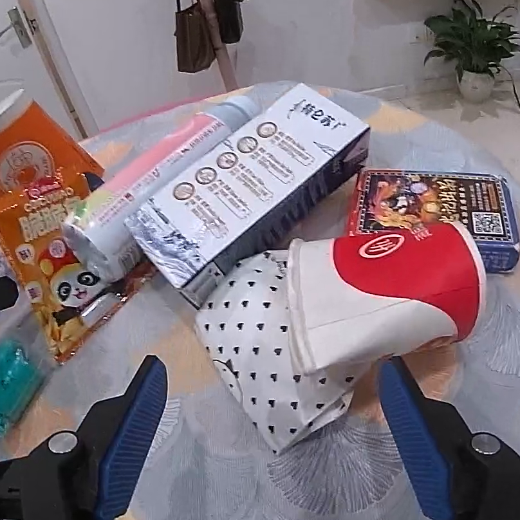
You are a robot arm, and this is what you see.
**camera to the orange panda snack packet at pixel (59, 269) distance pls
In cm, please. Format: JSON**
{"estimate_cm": 23}

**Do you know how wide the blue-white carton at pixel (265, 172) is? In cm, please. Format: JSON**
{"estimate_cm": 6}

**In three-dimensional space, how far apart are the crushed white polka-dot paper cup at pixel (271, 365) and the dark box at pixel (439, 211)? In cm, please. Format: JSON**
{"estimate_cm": 12}

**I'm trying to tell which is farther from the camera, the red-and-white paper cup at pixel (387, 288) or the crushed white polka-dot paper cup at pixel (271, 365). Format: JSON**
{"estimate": "crushed white polka-dot paper cup"}

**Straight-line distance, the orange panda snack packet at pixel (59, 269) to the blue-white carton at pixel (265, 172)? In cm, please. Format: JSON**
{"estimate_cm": 14}

